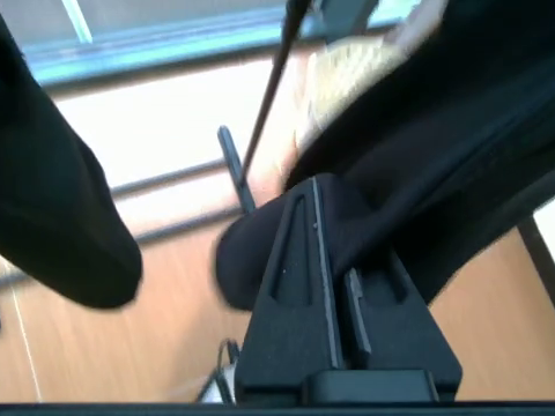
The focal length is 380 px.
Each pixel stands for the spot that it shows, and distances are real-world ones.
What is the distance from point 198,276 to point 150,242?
0.520 ft

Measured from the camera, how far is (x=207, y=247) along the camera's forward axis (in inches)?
41.77

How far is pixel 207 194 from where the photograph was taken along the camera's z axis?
3.489 feet

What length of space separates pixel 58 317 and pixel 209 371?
1.363 feet

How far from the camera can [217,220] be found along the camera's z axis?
1.073m

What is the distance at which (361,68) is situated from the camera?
1.041 meters

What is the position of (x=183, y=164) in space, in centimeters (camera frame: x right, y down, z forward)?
(-25.8, -12.0, 105.7)

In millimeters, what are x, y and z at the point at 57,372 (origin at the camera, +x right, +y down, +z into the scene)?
(-554, 417, 967)

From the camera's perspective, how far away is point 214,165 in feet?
3.549

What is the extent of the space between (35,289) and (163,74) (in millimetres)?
669

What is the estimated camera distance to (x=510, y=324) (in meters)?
1.228

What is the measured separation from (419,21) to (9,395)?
1.371 meters

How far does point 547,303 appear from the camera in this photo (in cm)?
127.5

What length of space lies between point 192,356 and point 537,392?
112.9 centimetres

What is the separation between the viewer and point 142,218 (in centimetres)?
103.1

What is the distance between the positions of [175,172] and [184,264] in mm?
253

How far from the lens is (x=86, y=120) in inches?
40.34

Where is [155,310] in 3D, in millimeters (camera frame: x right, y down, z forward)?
(-325, 275, 1023)
